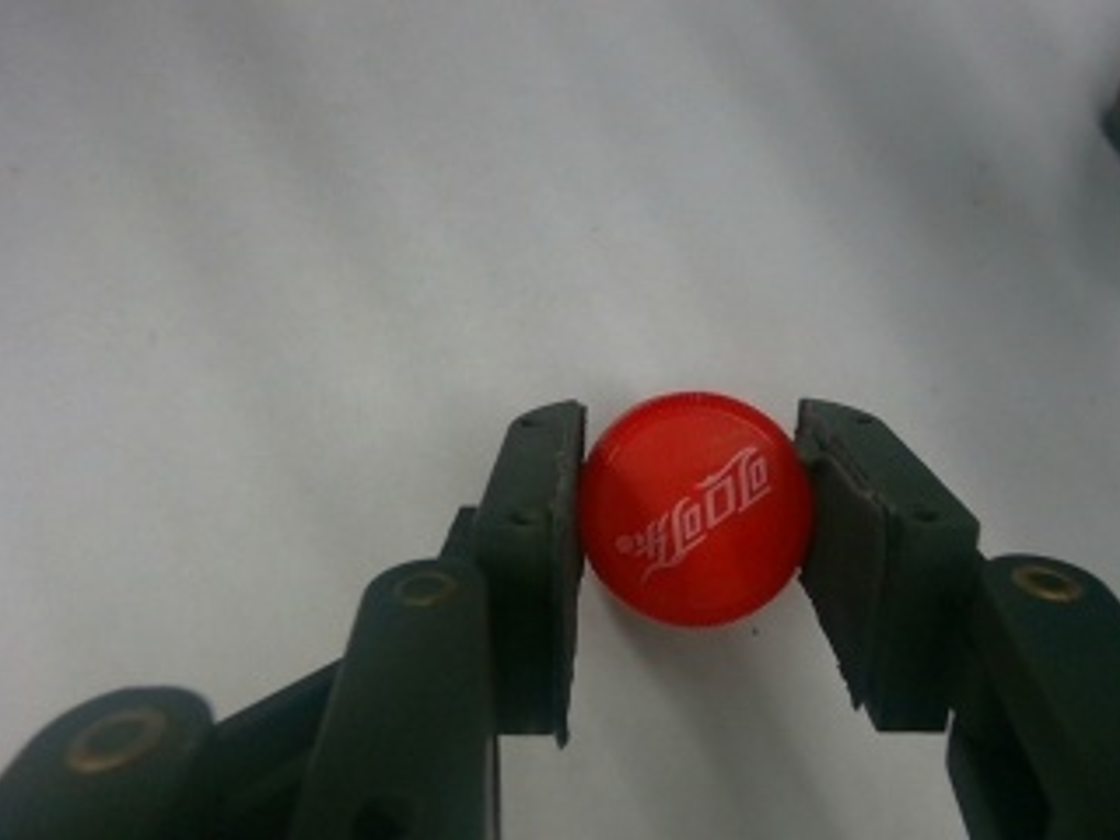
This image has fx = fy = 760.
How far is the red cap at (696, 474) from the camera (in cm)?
8.9
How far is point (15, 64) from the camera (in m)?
0.137
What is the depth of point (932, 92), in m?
0.125
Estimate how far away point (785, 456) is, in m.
0.091
